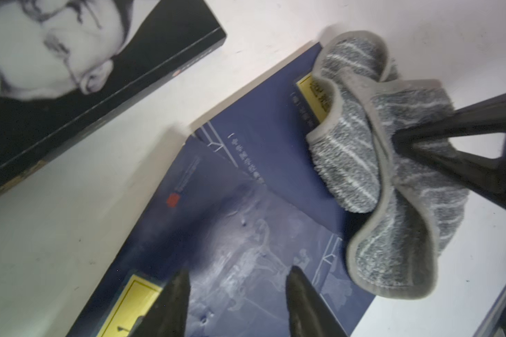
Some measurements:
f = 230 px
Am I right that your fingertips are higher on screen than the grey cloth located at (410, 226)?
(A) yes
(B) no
B
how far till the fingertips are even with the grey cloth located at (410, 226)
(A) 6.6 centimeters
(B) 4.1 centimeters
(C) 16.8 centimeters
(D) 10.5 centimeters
A
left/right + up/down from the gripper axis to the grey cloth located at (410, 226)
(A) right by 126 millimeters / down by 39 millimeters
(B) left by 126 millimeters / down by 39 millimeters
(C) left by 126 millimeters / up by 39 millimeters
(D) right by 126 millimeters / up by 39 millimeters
A
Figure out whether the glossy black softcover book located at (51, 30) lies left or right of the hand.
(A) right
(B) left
B
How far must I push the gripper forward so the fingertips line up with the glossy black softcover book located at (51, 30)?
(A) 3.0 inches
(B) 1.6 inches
A
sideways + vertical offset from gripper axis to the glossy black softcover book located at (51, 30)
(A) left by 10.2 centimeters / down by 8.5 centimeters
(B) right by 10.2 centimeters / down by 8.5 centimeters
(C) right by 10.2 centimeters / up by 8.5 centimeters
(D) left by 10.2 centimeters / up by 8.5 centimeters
D
